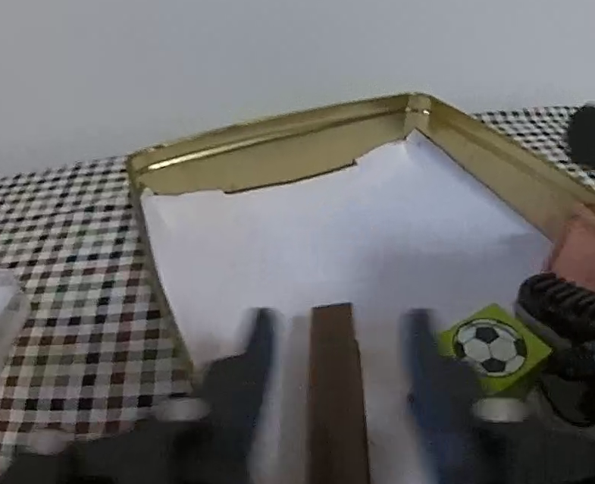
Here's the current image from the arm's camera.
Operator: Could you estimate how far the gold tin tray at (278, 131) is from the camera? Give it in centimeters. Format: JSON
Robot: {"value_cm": 25.1}
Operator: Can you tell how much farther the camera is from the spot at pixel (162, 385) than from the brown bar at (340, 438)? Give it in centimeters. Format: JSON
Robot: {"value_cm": 5.1}
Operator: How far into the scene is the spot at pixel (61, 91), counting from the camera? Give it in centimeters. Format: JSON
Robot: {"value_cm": 28.5}
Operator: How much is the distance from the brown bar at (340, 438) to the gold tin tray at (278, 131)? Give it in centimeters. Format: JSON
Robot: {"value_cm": 17.5}
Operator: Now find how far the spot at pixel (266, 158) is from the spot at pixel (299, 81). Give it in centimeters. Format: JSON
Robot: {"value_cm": 9.8}
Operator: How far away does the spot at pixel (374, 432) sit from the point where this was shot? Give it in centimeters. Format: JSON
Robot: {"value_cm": 14.4}
